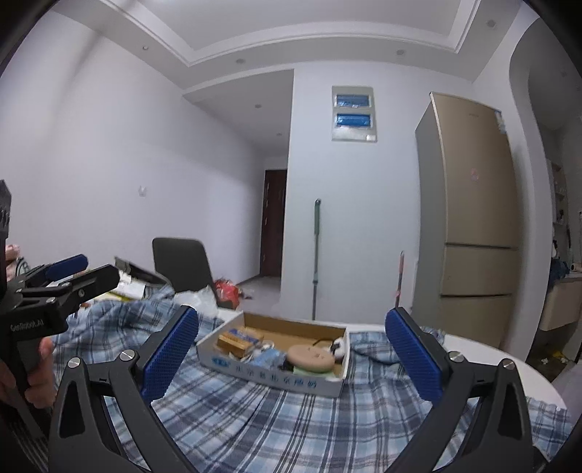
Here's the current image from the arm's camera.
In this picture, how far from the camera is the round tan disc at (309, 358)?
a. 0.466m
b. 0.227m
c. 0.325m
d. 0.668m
c.
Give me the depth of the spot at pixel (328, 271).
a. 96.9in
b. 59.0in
b.
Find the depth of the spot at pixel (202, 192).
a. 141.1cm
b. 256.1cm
b.
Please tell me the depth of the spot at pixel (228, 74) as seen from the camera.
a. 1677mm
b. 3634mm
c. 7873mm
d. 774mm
a.
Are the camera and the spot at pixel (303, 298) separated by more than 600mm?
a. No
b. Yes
b.
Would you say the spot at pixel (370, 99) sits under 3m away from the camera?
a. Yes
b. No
a.
